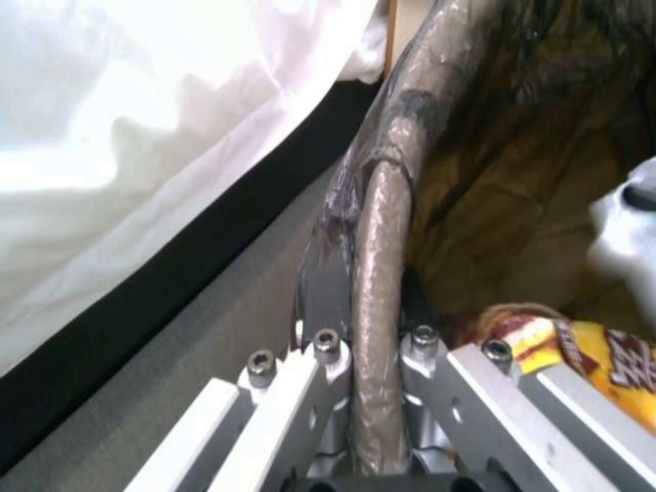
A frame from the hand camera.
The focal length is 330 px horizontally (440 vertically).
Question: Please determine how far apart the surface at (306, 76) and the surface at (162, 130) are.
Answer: 14.8 cm.

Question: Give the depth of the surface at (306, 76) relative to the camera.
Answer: 33.8 cm.

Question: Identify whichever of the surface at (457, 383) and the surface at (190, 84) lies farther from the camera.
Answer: The surface at (190, 84).

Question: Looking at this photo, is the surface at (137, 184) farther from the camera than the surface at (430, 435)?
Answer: Yes.

